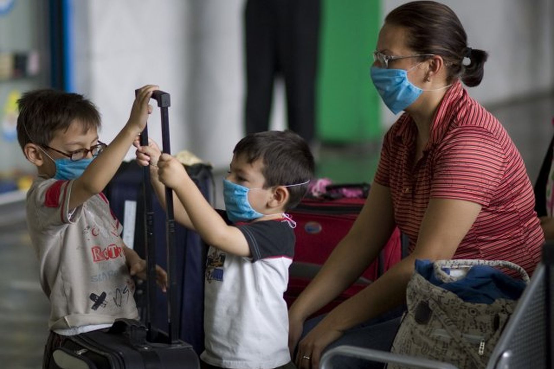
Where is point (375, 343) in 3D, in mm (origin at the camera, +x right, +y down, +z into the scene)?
(247, 400, 4569)

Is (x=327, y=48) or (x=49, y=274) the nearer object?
(x=49, y=274)

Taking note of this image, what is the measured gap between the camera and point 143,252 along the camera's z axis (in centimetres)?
619

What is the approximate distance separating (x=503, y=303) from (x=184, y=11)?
10.0m

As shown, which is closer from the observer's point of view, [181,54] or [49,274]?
[49,274]

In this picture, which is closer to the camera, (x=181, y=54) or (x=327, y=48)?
(x=181, y=54)

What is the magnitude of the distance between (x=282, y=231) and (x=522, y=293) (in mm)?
993

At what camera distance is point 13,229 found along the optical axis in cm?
1134

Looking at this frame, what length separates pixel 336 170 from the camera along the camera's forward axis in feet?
47.5

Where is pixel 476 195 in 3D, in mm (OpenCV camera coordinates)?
(470, 27, 4296)

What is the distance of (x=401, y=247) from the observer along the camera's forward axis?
552 cm

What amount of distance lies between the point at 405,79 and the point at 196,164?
190cm

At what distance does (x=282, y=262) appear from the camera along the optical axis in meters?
4.41

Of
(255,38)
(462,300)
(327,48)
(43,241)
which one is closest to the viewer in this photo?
(462,300)

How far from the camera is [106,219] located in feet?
15.2

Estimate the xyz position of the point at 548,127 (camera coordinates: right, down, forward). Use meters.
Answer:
(2.64, -0.55, 17.65)

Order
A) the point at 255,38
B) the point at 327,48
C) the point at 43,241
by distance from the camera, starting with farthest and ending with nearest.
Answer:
the point at 327,48 → the point at 255,38 → the point at 43,241

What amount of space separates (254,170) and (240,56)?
9852 mm

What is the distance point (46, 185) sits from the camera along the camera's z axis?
4426 mm

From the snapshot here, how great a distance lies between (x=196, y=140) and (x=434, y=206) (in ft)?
31.6

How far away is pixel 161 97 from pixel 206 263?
2.47 ft

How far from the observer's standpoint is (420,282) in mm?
3921

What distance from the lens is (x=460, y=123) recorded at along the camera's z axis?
14.5 feet
